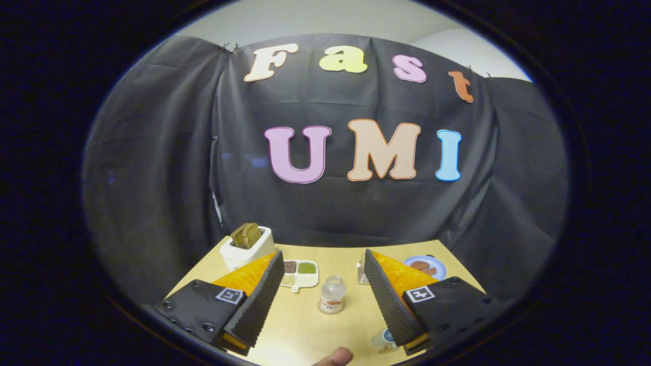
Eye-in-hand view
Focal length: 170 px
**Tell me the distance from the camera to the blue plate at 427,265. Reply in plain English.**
The range from the camera to the blue plate at 427,265 is 19.5 inches.

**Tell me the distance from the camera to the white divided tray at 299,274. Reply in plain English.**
The range from the camera to the white divided tray at 299,274 is 18.3 inches.

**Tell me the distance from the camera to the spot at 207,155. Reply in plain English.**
The range from the camera to the spot at 207,155 is 25.1 inches.

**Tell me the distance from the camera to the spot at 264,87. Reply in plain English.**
The range from the camera to the spot at 264,87 is 23.6 inches.

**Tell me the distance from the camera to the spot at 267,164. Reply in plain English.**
The range from the camera to the spot at 267,164 is 27.5 inches.

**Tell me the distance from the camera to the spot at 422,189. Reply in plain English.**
The range from the camera to the spot at 422,189 is 29.2 inches.

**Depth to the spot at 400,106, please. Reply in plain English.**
The spot at 400,106 lies at roughly 25.1 inches from the camera.

